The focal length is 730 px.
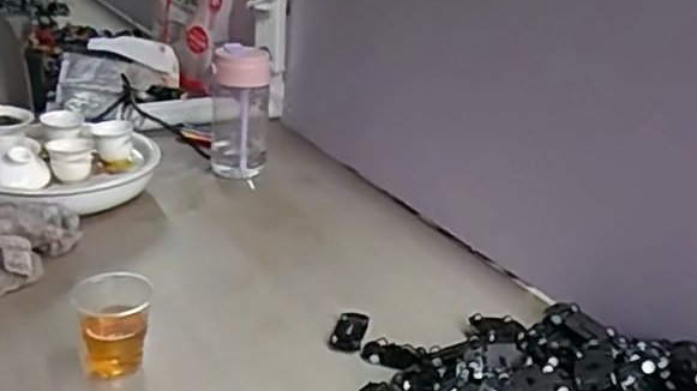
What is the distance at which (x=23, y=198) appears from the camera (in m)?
0.825

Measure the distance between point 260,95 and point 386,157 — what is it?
0.443 m

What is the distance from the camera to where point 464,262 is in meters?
0.860

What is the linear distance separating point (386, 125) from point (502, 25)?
28.6 cm

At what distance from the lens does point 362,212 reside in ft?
3.106

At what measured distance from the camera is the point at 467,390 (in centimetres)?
56.4

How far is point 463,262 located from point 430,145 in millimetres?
593

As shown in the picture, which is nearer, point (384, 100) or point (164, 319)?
point (164, 319)

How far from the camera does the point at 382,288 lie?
2.544ft

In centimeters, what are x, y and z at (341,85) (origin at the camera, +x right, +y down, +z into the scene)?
(-1.4, -21.0, 139.8)

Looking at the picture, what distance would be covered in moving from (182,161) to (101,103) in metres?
0.219

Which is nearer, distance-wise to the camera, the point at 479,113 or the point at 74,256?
the point at 74,256

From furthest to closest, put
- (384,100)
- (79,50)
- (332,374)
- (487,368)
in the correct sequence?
(384,100) > (79,50) > (332,374) > (487,368)

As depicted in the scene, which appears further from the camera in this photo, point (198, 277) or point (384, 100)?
point (384, 100)

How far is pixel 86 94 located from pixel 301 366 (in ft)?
2.474

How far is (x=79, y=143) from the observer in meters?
0.902

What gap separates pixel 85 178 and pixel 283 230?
245 mm

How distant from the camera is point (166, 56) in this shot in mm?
1330

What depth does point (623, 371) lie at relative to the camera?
55.2cm

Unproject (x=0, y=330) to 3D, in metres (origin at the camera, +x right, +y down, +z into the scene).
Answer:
(-0.332, 0.129, 0.710)

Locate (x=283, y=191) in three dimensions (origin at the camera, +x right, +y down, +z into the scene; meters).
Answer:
(-0.091, -0.006, 1.029)

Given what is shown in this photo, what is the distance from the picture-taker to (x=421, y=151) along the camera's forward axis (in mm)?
1435

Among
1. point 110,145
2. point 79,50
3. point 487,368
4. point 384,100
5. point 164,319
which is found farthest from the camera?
point 384,100
